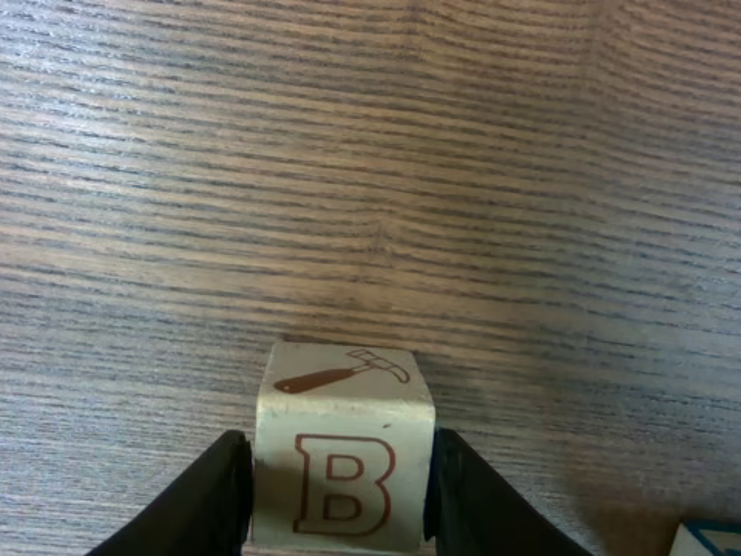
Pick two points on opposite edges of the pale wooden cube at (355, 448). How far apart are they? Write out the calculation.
Physical span ≈ 3.0 cm
Endpoints: (255, 443), (429, 453)
Apparent span = √((429 − 255)² + (453 − 443)²) = 174 px
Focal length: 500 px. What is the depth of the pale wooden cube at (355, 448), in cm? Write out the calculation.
Distance from the camera = focal length × physical span ÷ apparent span = 500 × 3.0 ÷ 174 = 8.6 cm
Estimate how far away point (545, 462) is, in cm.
11.9
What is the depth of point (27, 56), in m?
0.099
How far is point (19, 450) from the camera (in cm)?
11.5
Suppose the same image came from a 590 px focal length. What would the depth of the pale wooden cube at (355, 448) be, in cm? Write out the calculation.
Distance from the camera = focal length × physical span ÷ apparent span = 590 × 3.0 ÷ 174 = 10.2 cm
